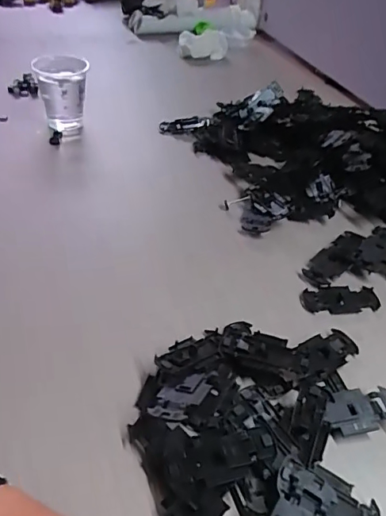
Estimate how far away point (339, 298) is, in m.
0.402
